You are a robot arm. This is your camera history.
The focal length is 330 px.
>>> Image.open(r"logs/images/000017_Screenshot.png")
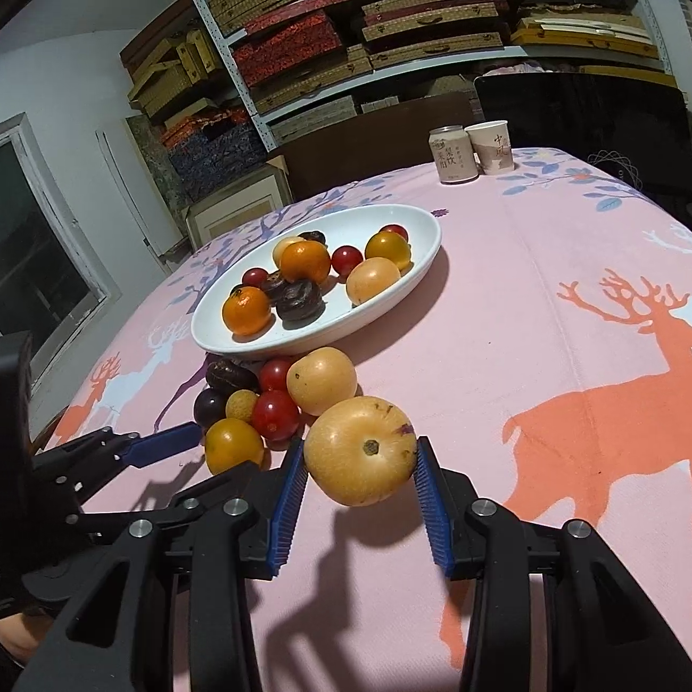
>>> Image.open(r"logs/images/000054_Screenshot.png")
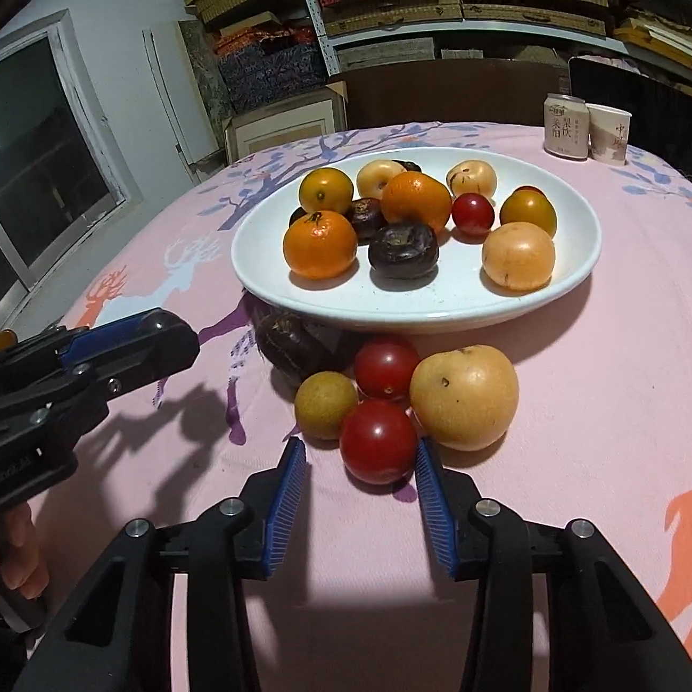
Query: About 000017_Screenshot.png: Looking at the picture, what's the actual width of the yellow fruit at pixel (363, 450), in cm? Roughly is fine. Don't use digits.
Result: four centimetres
